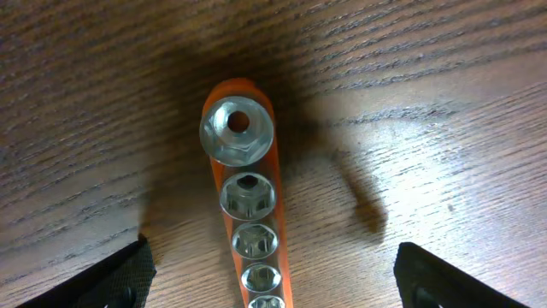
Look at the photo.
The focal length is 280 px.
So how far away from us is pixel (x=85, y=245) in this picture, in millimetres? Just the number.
96

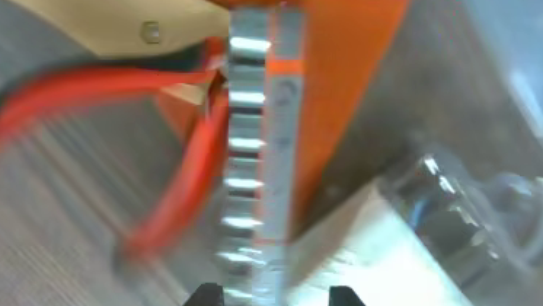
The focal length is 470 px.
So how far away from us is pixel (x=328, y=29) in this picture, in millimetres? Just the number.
167

